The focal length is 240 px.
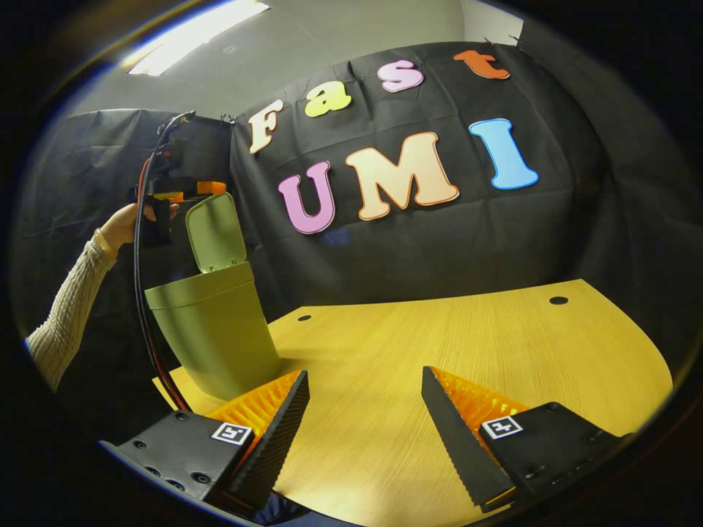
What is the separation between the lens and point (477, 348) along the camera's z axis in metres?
0.366

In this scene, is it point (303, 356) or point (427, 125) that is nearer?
point (303, 356)

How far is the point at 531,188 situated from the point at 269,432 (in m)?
0.828

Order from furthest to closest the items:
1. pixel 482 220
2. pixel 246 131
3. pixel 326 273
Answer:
1. pixel 246 131
2. pixel 326 273
3. pixel 482 220

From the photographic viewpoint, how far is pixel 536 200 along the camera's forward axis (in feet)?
1.807

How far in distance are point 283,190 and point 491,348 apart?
1.013 meters

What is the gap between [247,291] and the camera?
0.414 m

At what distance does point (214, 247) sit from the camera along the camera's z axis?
0.500 metres

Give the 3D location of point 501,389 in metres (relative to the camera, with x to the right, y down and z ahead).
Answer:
(0.203, 0.186, 0.235)

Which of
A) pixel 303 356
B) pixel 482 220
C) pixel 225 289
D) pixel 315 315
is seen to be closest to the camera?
pixel 225 289

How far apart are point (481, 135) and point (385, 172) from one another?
0.366m

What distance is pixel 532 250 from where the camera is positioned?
580 mm

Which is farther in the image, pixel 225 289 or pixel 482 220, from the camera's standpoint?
pixel 482 220

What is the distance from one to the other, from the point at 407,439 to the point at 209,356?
0.330m

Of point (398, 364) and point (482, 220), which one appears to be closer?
point (398, 364)

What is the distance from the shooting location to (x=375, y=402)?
28.7cm

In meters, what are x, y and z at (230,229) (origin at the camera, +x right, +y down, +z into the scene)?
(-0.262, -0.090, 0.473)

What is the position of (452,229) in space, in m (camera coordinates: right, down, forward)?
(0.310, -0.126, 0.696)

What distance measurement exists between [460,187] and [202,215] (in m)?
0.719

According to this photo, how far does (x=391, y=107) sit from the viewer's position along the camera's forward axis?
0.716 meters

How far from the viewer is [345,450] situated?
0.644ft

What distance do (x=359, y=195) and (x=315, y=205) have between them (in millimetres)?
195

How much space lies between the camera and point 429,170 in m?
0.696
